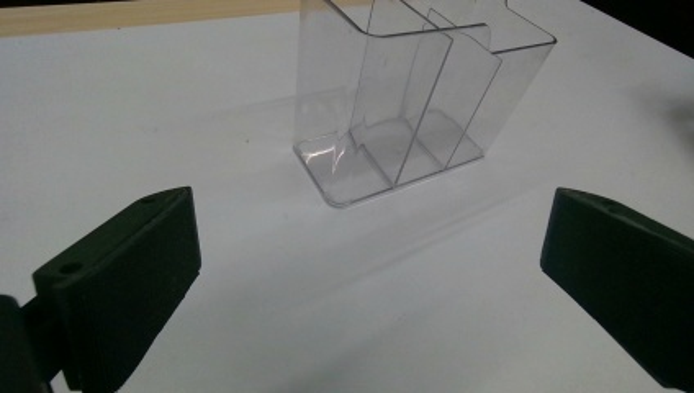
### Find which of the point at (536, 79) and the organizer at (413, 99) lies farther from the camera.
The point at (536, 79)

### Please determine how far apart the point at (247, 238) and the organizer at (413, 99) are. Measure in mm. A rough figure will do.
106 mm

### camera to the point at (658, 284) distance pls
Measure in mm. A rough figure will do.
66 mm

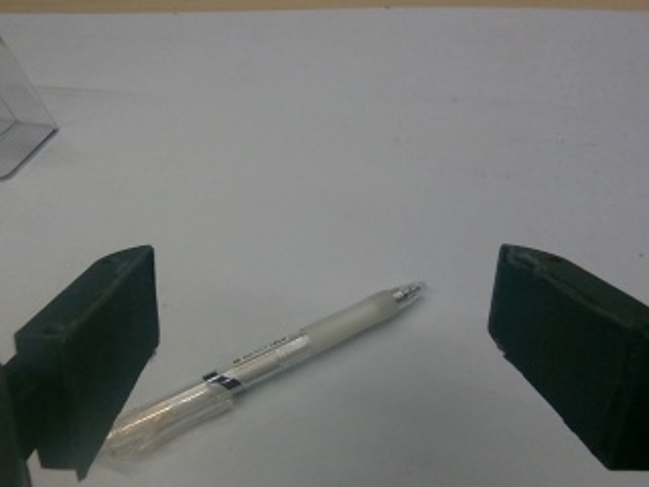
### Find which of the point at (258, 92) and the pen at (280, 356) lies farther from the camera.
The point at (258, 92)

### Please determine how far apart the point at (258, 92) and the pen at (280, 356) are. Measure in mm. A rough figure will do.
201 mm

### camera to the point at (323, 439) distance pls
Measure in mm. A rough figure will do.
155 mm

